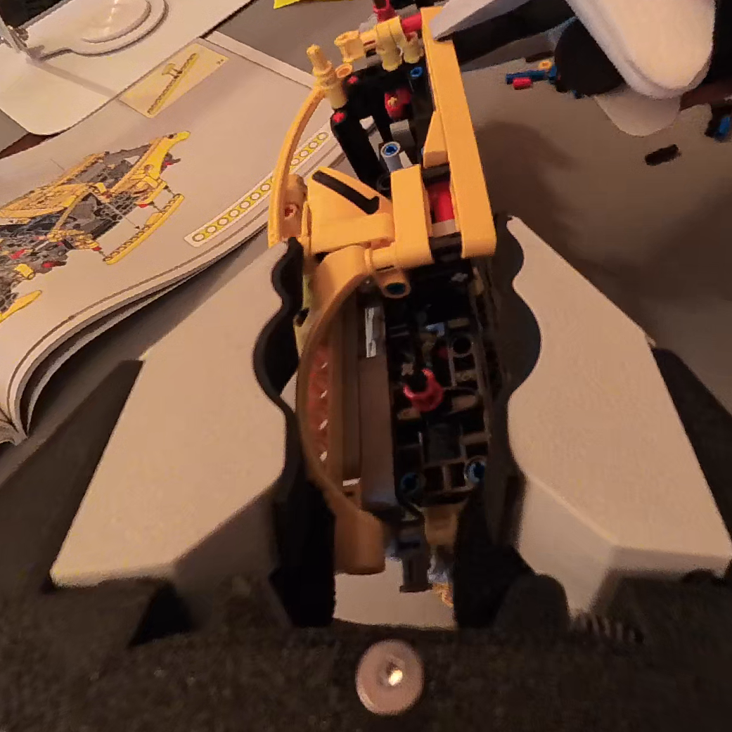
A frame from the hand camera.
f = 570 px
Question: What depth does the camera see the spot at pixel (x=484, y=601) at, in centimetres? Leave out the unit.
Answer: 11.0

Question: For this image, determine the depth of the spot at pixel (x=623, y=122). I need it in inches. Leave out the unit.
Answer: 6.8

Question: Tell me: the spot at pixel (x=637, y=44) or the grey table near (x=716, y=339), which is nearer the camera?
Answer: spot at pixel (x=637, y=44)

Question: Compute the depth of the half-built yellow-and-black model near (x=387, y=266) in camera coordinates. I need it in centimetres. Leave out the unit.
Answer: 13.3

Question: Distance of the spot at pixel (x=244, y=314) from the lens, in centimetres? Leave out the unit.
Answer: 10.2

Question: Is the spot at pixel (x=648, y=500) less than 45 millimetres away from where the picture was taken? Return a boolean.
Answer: false

